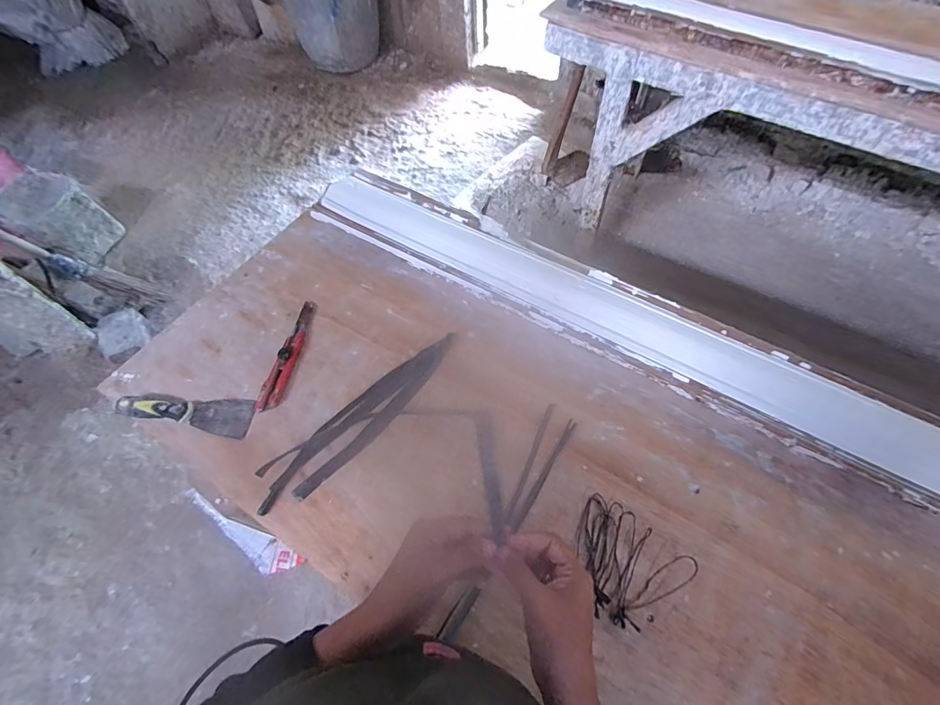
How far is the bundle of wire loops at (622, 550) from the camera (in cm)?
52.3
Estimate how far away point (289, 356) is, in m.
0.666
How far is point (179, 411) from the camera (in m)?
0.614
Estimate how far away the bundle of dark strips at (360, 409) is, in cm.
61.8
